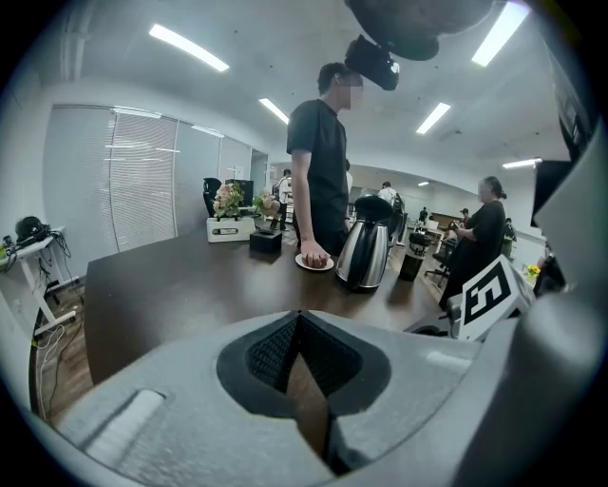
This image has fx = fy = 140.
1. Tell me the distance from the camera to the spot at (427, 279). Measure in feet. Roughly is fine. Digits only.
7
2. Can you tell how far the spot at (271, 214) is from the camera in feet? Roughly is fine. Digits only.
3
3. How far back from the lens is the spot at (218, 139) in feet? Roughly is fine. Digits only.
9
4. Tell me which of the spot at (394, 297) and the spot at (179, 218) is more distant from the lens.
spot at (179, 218)
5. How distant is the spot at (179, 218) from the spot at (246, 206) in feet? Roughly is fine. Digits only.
5
